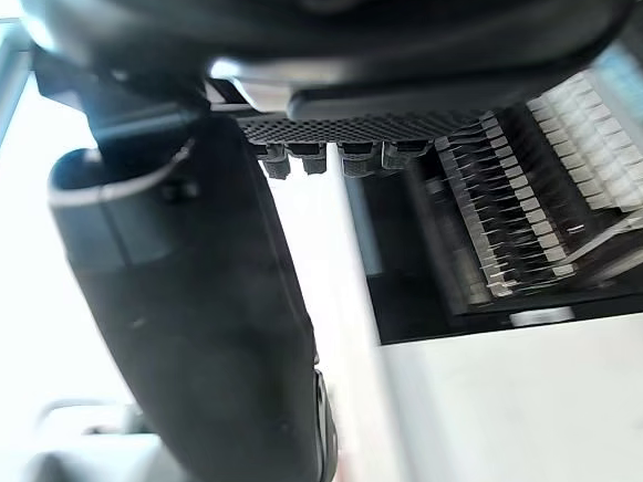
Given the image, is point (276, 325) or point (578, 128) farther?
point (578, 128)

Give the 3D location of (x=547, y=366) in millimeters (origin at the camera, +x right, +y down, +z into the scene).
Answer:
(244, 136, 352)

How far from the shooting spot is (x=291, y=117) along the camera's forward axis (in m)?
0.059

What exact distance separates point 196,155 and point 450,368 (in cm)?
36.6

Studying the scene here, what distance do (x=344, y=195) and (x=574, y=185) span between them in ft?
1.105

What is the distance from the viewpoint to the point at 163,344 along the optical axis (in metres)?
0.051

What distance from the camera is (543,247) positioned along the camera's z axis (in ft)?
1.417

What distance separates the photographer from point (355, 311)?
335mm

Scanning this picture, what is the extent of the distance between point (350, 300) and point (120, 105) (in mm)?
307

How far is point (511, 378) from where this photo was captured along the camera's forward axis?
345mm

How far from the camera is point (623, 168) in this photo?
0.445 meters

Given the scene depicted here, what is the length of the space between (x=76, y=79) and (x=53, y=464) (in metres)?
0.225

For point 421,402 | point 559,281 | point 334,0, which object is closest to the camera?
point 334,0

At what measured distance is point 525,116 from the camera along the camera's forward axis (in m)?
0.532

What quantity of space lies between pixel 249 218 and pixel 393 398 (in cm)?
32.7

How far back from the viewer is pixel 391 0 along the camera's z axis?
39 mm

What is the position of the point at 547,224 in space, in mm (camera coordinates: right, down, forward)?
(311, -22, 448)

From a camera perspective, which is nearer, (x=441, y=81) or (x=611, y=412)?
(x=441, y=81)

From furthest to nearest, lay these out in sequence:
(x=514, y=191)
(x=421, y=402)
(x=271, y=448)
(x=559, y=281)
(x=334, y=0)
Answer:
(x=514, y=191) → (x=559, y=281) → (x=421, y=402) → (x=271, y=448) → (x=334, y=0)

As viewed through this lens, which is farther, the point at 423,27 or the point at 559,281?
the point at 559,281

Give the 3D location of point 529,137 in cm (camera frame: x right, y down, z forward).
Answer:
(33.0, -16.5, 51.7)

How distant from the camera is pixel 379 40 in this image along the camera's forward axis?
4.3cm
